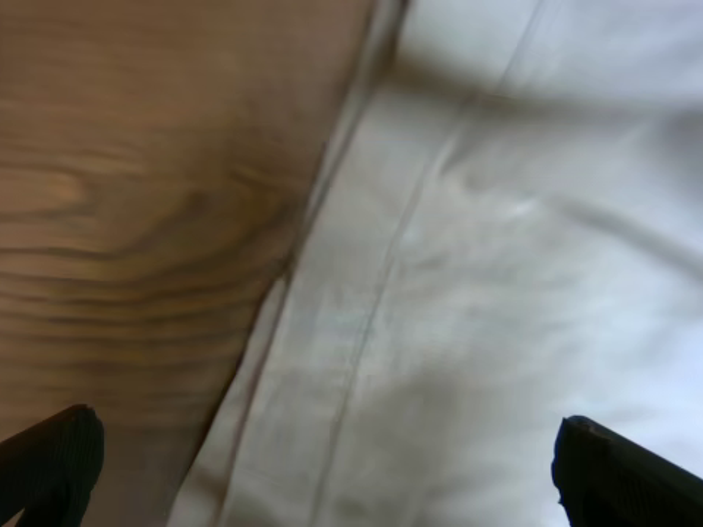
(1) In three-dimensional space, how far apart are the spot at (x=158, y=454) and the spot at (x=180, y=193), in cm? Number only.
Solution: 9.1
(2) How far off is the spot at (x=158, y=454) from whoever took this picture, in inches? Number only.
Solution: 6.4
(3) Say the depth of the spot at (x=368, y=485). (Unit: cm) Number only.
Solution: 16.7
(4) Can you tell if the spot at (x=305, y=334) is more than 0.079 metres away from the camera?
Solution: yes
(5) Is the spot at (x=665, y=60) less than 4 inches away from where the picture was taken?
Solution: no
